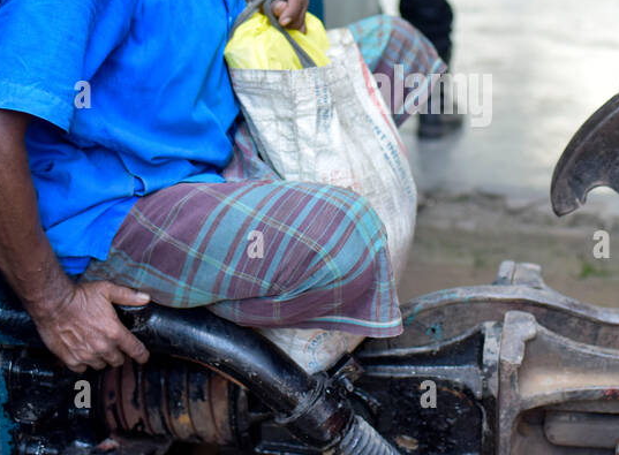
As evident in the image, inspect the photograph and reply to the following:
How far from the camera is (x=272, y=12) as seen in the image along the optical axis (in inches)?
97.9

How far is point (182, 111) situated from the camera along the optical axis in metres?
2.31

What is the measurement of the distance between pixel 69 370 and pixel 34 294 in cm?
21

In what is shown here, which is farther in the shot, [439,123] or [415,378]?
[439,123]

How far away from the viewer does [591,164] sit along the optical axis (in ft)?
7.55

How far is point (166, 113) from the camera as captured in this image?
7.54 feet

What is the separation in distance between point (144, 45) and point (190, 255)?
0.36 m

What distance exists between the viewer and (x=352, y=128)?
2.39 meters

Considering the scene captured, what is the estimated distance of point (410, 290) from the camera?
4.19m

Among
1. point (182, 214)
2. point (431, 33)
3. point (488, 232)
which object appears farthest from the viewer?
point (431, 33)

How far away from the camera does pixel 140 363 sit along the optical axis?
91.6 inches

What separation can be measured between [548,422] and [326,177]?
0.57 metres

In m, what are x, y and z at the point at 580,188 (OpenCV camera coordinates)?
(0.47, -0.07, 2.32)

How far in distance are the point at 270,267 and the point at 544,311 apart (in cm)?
61

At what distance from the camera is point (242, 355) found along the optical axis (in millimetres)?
2232

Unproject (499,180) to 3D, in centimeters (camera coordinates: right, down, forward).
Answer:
(67, -17, 475)

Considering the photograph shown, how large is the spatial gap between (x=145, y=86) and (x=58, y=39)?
0.26m

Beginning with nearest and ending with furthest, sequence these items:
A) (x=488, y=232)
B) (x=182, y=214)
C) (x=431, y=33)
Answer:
(x=182, y=214), (x=488, y=232), (x=431, y=33)

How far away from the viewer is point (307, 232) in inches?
84.4

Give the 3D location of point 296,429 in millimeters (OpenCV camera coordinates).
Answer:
(-19, 333, 2266)

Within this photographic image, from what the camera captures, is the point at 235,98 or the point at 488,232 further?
the point at 488,232

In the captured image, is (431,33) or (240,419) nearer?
(240,419)

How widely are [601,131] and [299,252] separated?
567mm
